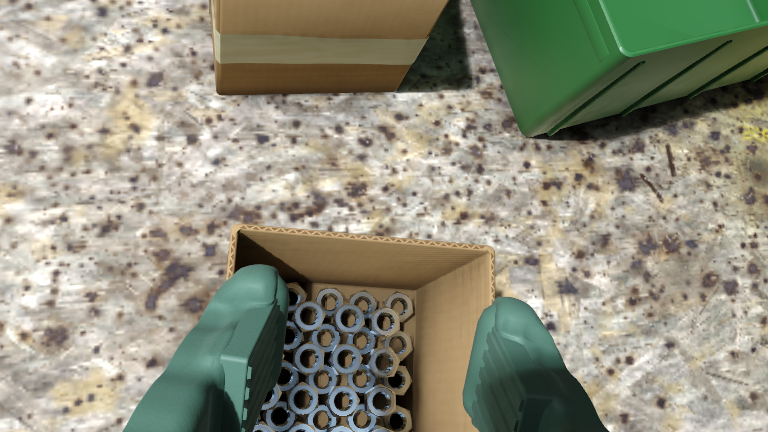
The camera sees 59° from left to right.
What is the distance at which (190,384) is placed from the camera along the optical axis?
12.5 cm

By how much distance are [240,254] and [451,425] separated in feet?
0.425

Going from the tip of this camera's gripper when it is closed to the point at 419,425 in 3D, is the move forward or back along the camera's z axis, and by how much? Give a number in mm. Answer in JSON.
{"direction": "forward", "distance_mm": 203}

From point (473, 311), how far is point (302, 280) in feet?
0.385

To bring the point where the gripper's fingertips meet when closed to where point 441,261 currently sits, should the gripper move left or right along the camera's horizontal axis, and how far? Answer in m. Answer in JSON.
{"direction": "right", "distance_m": 0.029}

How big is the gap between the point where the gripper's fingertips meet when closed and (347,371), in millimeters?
205

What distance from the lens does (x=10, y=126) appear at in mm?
381

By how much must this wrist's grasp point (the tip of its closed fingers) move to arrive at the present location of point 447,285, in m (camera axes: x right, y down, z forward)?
(0.034, 0.003, 0.178)

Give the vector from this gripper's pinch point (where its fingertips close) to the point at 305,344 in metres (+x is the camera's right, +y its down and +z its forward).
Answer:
(-0.041, 0.037, 0.196)

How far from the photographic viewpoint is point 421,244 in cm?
29.3

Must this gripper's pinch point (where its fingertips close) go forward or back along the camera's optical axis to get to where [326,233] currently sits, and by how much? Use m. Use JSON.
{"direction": "forward", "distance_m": 0.110}

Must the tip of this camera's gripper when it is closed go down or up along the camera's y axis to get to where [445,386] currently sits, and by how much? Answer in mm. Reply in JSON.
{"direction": "down", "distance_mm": 53}

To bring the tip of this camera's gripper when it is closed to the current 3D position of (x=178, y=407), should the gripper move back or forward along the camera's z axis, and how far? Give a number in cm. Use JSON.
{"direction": "back", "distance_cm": 5.7}

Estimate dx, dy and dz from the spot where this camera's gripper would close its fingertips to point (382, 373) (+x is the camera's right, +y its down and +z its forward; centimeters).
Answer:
(0.1, 5.4, 20.1)

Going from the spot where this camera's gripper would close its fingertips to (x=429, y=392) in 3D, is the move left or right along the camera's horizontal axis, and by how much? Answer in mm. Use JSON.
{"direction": "right", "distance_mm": 26}

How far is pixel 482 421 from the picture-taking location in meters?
0.162

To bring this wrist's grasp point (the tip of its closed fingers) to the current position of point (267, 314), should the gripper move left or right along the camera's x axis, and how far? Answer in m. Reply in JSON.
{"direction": "left", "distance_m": 0.024}

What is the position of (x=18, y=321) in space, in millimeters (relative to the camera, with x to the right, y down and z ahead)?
(-192, 55, 358)

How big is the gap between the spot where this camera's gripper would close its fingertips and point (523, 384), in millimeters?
45

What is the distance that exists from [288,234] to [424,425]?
0.150 metres
